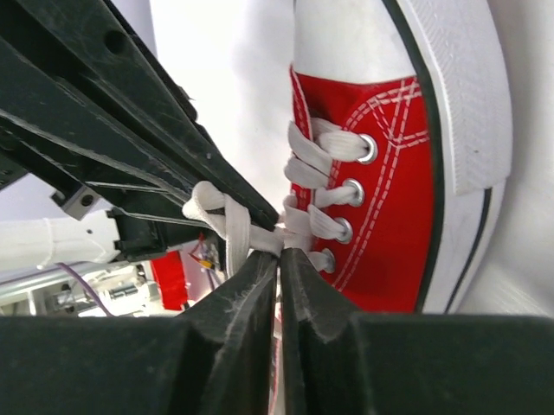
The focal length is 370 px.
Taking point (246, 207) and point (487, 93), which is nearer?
point (487, 93)

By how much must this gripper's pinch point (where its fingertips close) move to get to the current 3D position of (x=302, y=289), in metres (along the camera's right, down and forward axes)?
(0.006, 0.003, -0.053)

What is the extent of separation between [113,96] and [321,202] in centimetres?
8.2

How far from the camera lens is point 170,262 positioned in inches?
42.74

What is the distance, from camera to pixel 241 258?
13.0 cm

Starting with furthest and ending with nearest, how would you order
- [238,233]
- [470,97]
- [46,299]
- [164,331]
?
[46,299]
[238,233]
[470,97]
[164,331]

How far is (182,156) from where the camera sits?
0.128 m

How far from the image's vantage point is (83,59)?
0.120 metres

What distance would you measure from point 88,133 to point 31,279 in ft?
3.077

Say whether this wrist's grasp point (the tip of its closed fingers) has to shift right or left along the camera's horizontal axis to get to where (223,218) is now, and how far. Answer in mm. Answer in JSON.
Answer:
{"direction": "left", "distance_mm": 19}

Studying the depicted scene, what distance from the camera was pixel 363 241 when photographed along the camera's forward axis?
13.3cm

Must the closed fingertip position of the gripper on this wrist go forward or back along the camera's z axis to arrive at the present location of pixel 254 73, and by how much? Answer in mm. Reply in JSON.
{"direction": "forward", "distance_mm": 151}

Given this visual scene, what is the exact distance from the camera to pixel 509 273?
0.439 feet

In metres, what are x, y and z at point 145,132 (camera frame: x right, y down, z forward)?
(-0.045, -0.026, 0.129)

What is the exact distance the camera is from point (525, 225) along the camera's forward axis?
0.124m

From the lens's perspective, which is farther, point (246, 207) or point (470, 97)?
point (246, 207)

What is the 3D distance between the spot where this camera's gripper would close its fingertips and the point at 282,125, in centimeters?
14.9

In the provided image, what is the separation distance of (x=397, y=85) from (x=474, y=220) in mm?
50

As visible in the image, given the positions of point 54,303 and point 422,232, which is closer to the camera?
point 422,232

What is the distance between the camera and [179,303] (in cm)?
114.5

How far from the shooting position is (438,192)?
117 millimetres

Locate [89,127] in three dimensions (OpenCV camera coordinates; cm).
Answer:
(-6.1, -2.6, 12.3)

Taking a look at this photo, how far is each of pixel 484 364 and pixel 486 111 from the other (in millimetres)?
100

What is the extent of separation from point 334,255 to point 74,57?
0.376 feet

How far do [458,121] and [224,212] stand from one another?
80mm

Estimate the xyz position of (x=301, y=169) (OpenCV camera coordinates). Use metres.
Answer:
(0.010, -0.015, 0.152)

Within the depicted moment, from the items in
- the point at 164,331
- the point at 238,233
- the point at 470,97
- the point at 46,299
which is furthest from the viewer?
the point at 46,299
